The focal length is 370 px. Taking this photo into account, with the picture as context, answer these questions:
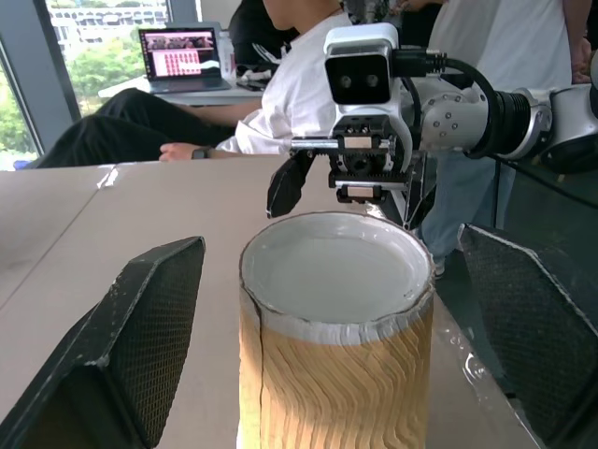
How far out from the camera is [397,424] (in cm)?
10.8

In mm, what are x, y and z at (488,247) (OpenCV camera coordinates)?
(45, 5, 88)

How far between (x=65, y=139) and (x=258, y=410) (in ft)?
3.143

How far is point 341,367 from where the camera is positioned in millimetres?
94

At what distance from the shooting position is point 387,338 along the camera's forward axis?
0.094 meters

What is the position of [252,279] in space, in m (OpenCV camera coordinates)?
(-0.014, 0.015, 0.107)

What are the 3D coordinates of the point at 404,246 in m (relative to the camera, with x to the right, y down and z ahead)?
(0.033, 0.006, 0.117)

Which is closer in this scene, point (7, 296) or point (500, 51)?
point (7, 296)

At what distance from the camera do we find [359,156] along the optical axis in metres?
0.233

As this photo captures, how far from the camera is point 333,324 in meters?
0.090

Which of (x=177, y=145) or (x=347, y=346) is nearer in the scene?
(x=347, y=346)

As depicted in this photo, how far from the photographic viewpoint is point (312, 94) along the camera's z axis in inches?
31.88

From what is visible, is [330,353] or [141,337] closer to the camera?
[141,337]

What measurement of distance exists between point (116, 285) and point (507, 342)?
8.1 cm

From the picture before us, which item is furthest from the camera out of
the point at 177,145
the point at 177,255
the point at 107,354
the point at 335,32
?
the point at 177,145

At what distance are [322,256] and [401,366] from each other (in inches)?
1.58

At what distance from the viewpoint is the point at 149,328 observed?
6.8cm

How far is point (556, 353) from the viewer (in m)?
0.064

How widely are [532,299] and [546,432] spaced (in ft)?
0.078

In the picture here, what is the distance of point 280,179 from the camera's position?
0.786 feet

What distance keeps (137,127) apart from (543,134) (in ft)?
2.826

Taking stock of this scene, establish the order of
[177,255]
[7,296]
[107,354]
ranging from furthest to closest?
[7,296], [177,255], [107,354]

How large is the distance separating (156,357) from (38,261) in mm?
404
